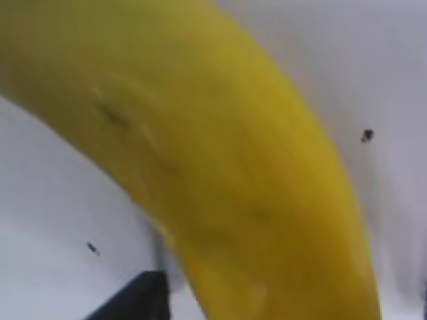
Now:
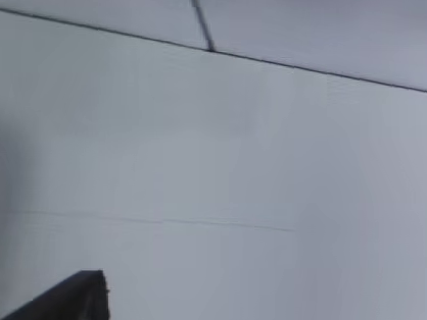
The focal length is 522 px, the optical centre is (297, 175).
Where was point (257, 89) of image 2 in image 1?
out of view
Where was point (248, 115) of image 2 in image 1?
out of view
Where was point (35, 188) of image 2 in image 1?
out of view
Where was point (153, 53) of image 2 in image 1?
out of view
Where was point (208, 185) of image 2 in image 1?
out of view
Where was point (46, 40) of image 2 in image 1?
out of view
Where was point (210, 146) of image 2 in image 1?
out of view
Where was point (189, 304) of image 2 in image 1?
out of view
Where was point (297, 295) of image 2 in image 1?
out of view
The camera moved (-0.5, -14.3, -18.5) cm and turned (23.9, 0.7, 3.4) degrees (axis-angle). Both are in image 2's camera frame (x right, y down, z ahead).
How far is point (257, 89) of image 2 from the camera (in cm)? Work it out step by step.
Match in image 1: out of view, so can't triangulate
Depth ~ 33.0 cm
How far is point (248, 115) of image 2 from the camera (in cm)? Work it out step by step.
Match in image 1: out of view, so can't triangulate
Depth ~ 32.8 cm
